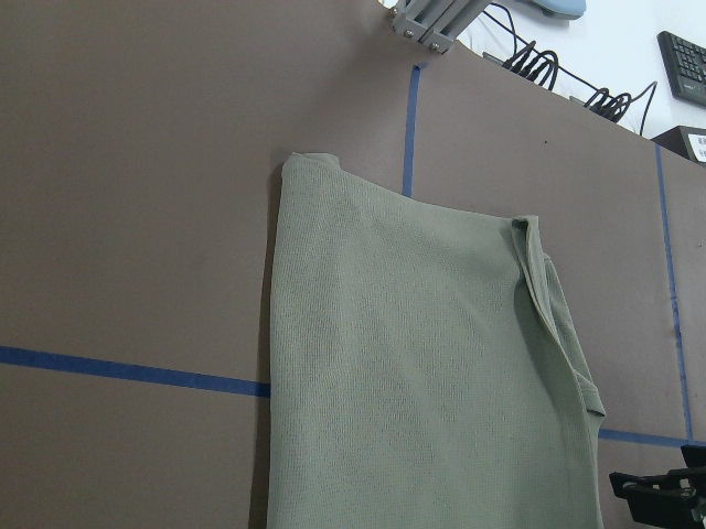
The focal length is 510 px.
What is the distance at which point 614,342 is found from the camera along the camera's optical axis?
1.861 ft

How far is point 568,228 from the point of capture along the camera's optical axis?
1.907ft

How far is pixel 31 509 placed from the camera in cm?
29.5

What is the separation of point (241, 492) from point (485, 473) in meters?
0.213

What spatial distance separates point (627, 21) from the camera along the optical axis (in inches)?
37.98

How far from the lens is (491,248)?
517mm

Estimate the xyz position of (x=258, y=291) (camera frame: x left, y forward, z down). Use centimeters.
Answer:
(7.3, 39.3, 1.8)

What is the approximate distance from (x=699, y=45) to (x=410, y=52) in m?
0.838

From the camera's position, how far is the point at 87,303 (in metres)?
0.336

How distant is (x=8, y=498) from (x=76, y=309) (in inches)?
4.52

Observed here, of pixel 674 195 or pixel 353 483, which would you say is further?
pixel 674 195

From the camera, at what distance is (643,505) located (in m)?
0.416

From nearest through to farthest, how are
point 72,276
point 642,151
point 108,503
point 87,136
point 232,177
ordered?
point 108,503 < point 72,276 < point 87,136 < point 232,177 < point 642,151

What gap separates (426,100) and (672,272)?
1.301 ft

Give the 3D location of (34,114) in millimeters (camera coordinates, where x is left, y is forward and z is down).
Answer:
(220, 352, -106)

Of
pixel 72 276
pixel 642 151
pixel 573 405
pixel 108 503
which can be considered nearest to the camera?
pixel 108 503

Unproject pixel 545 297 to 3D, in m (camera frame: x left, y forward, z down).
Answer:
(-0.199, 0.533, 0.031)

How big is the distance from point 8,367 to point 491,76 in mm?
539

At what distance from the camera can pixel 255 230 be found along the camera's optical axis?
40.5 cm

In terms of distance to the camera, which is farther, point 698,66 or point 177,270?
point 698,66

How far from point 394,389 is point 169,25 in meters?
0.350

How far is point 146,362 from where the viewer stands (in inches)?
13.52

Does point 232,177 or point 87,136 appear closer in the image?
point 87,136
